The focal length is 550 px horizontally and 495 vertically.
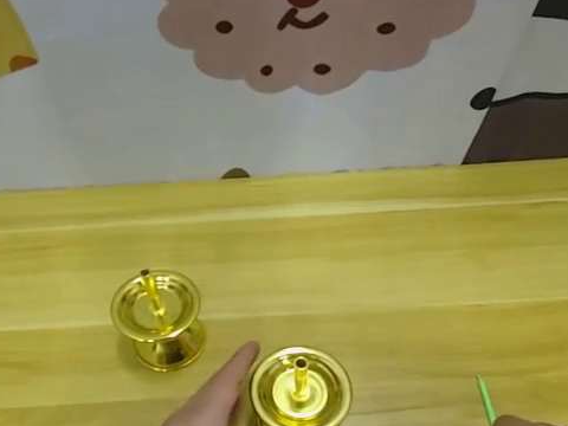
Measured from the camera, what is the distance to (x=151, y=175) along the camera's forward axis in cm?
63.5

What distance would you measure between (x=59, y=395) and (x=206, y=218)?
9.53 inches

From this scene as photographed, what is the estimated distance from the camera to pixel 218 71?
1.677 feet

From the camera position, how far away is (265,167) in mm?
643

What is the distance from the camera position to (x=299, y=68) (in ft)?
1.709

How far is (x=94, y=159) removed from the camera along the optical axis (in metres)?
0.600

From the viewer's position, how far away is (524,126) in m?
0.641

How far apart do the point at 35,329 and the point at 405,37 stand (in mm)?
453

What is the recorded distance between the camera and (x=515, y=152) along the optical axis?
65.9 cm

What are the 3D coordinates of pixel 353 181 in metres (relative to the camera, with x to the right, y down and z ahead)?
(0.080, -0.041, 0.645)

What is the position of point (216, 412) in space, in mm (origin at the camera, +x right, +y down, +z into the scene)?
(-42, 138, 345)

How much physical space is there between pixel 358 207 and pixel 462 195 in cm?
12.0

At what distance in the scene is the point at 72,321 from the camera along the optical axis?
520 mm

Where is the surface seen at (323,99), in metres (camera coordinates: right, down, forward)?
(0.040, -0.126, 0.560)

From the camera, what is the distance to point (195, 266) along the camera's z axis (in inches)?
22.13

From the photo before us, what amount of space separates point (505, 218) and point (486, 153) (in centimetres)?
9.4
